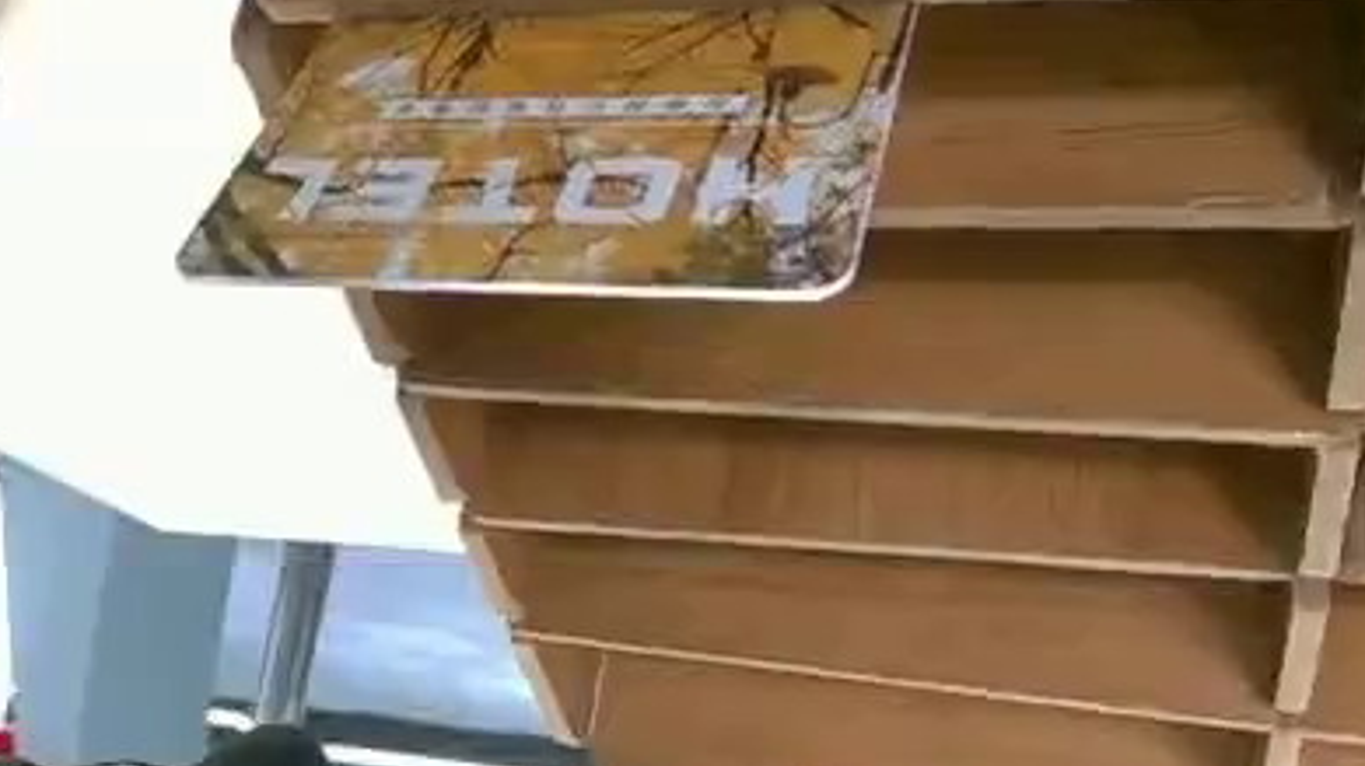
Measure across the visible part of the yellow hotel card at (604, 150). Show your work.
Physical span ≈ 5.3 cm
Endpoints: (253, 150), (883, 150)
Apparent span = 883 - 253 = 630 px
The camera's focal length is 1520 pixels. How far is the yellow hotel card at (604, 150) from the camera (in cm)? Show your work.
Distance from the camera = focal length × physical span / apparent span = 1520 × 5.3 / 630 = 12.8 cm
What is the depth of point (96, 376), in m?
0.54
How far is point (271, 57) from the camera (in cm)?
15.0
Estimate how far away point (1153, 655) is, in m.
0.19
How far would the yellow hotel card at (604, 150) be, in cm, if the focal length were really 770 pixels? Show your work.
Distance from the camera = focal length × physical span / apparent span = 770 × 5.3 / 630 = 6.5 cm
